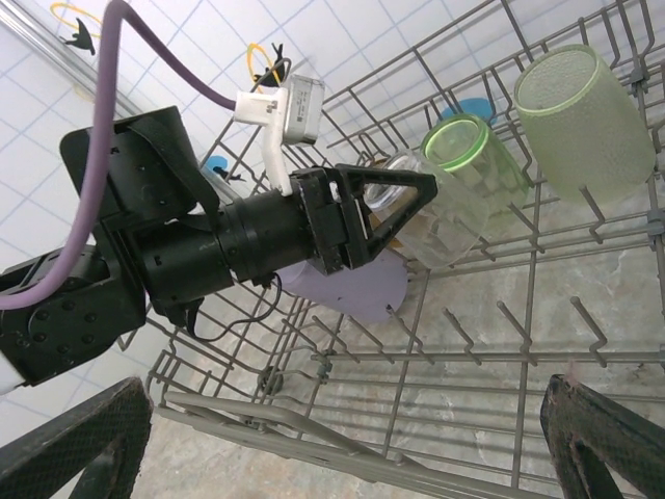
Operator: Could you estimate how far the spot at (225, 89) is from the camera? Round it.
Robot: ~70 centimetres
Operator: how far away is the spot at (638, 160) from the camera in this shot
Round it.
Robot: ~31 centimetres
Operator: What's the range from the camera to the spot at (388, 121)? Round it.
Robot: ~61 centimetres
Operator: Is the spot at (479, 420) nearer the camera than the spot at (572, 443) is? (Y/N)
Robot: N
Operator: distance from the spot at (638, 160) to the spot at (572, 443)? Round it.
Robot: ~31 centimetres
Operator: For this image, determine the depth of the spot at (470, 241). Round it.
Robot: ~33 centimetres
Operator: I need the actual distance from the spot at (479, 420) to the spot at (388, 121), not the on-screen one. Round it.
Robot: ~44 centimetres
Operator: Camera distance of the spot at (547, 333)? Round it.
Robot: ~34 centimetres
